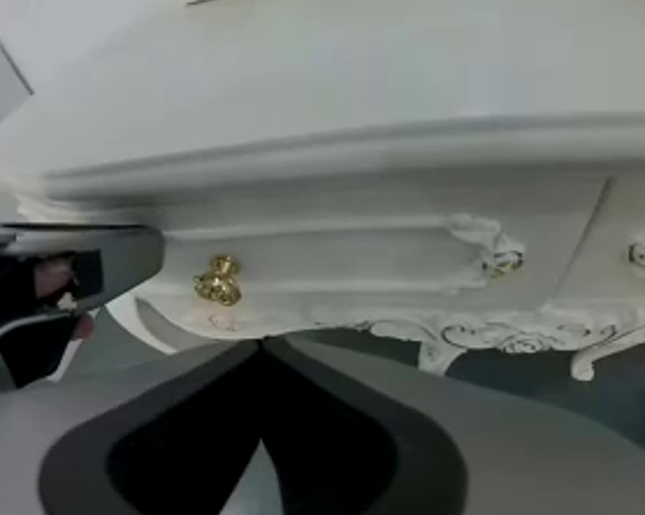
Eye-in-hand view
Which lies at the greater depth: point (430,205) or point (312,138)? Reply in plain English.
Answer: Point (430,205) is further away.
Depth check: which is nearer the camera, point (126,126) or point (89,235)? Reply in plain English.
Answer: Point (89,235) is the nearer one.
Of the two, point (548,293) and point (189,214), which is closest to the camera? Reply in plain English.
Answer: The nearer one is point (189,214).
